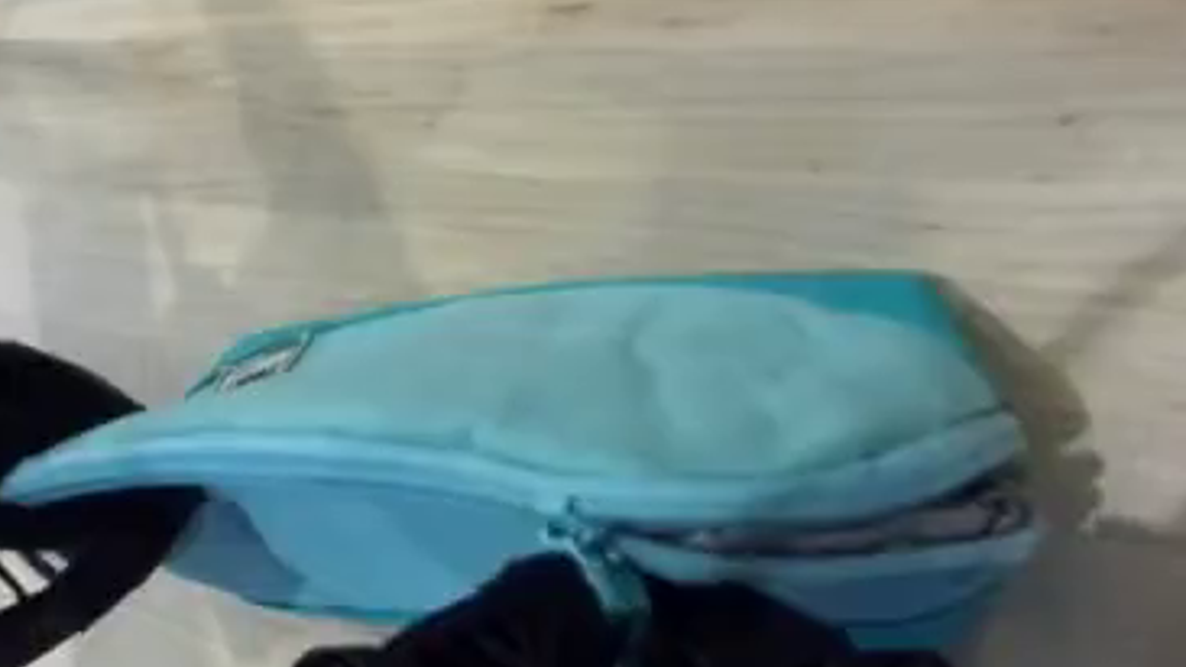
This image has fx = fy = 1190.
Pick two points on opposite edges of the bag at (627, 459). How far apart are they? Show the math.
Actual span: about 19.8 cm
Edge pixels: (34, 459), (1019, 459)
Span in the image = 1019 - 34 = 985 px
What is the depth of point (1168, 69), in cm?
21.9
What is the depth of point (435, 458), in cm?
20.7
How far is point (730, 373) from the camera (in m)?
0.215
